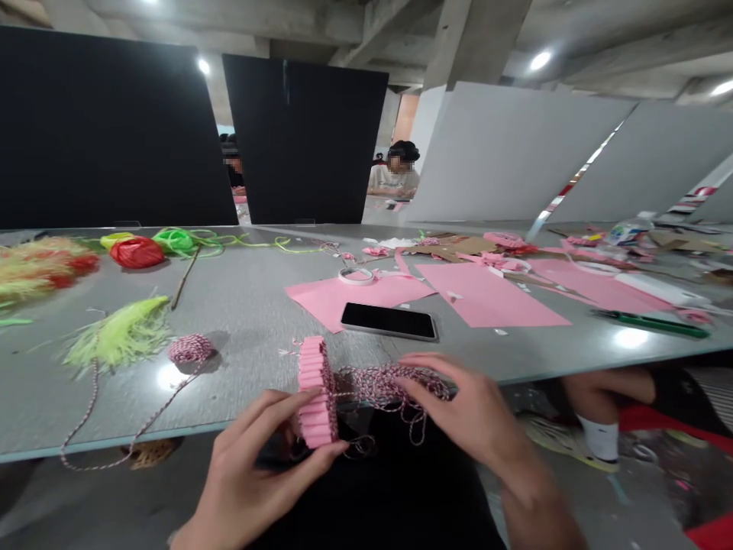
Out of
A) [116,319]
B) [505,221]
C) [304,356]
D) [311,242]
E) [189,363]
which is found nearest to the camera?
[304,356]

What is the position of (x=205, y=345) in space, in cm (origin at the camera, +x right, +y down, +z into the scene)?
(-23.3, 13.6, 31.8)

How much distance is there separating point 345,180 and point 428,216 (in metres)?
0.56

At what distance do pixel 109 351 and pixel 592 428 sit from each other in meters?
1.52

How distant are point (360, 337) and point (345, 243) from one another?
0.51m

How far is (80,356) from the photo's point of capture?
0.30 meters

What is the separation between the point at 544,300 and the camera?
63.8 centimetres

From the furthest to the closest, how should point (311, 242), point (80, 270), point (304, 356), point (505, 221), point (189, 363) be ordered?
point (505, 221) > point (311, 242) > point (80, 270) > point (189, 363) > point (304, 356)

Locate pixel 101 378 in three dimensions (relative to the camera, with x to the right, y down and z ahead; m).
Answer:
(-0.362, 0.189, 0.280)

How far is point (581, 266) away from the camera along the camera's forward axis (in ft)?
2.91

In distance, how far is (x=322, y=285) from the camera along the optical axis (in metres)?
0.56

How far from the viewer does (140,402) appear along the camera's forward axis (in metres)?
0.26

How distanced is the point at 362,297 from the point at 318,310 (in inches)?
4.29

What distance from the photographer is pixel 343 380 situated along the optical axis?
0.33 metres

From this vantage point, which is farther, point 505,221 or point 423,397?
point 505,221

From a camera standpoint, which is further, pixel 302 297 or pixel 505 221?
pixel 505 221

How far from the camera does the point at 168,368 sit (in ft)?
1.01

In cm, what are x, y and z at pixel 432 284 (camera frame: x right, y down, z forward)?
(16.1, 3.0, 63.3)

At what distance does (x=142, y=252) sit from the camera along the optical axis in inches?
21.19

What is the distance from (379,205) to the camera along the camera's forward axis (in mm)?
1580

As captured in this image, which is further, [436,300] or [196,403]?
[436,300]

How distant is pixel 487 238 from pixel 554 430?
1.08 meters

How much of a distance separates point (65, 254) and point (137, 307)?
36.1 cm
